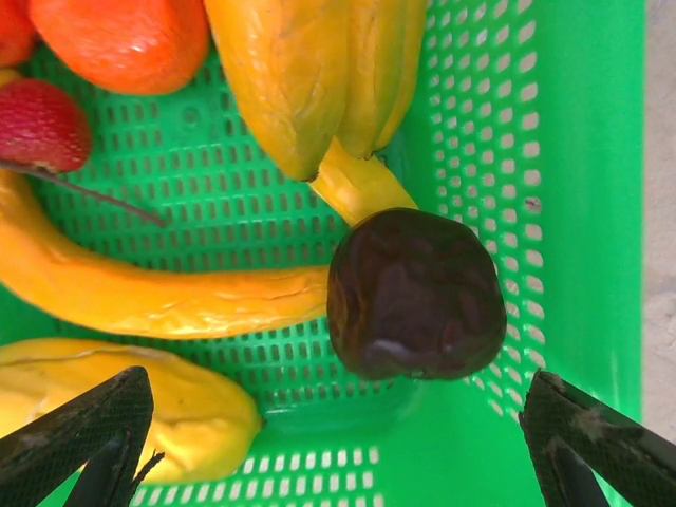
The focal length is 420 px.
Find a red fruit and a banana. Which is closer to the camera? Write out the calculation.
Red fruit: at (45, 132), depth ~ 15.8 cm
Banana: at (282, 50), depth ~ 10.3 cm
Depths: 10.3 < 15.8
Closer: banana
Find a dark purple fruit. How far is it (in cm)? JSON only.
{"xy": [416, 303], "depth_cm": 11.8}
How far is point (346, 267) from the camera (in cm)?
13.1
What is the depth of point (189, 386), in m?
0.178
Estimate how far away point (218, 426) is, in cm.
17.0
